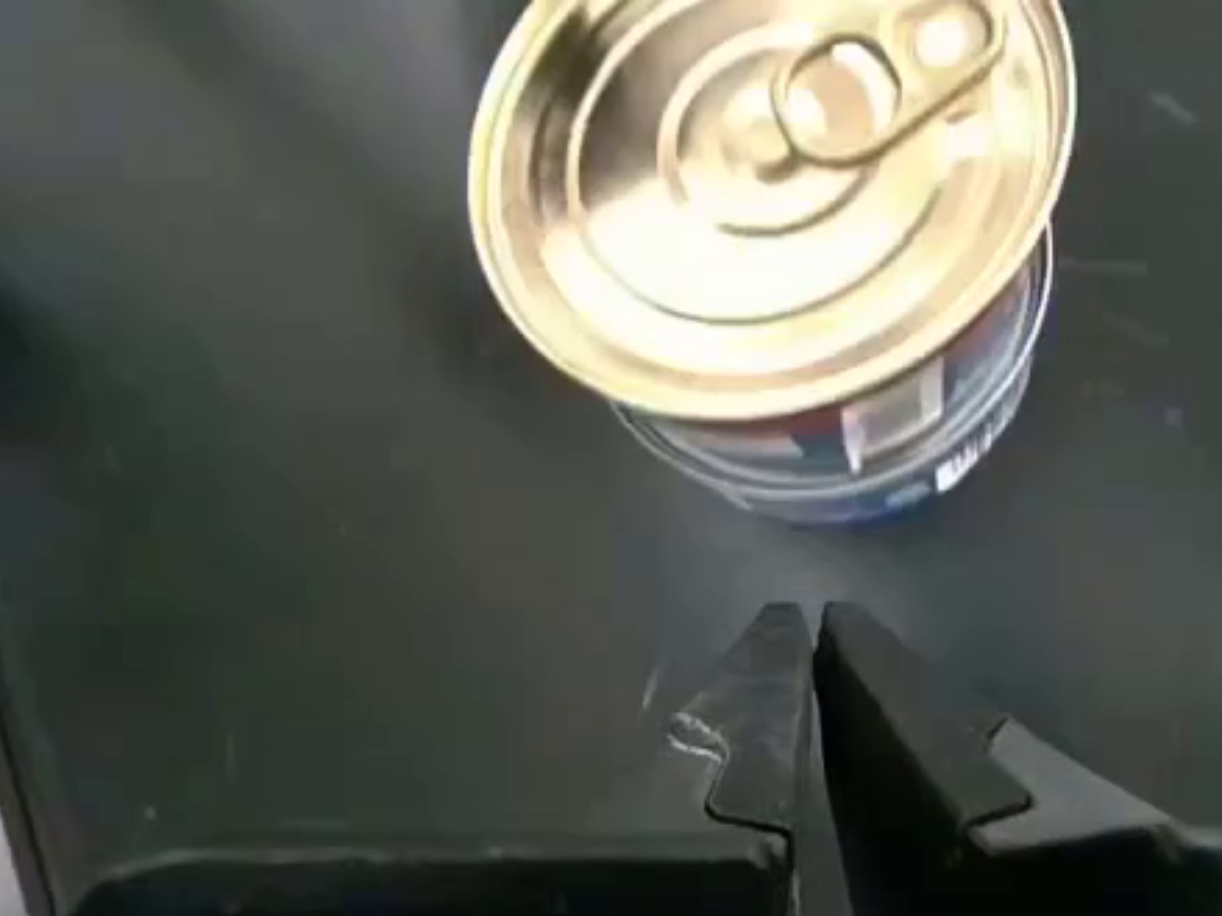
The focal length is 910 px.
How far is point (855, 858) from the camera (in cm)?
8.8
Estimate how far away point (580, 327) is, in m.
0.117
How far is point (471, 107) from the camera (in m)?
0.226
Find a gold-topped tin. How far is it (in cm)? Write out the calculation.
Location: (766, 168)
Edges: (471, 210), (1050, 210)
Size in the image = 1050 - 471 = 579 px
Actual size ≈ 7.5 cm
Distance = focal length * actual size / size in the image = 910 * 7.5 / 579 = 11.8 cm
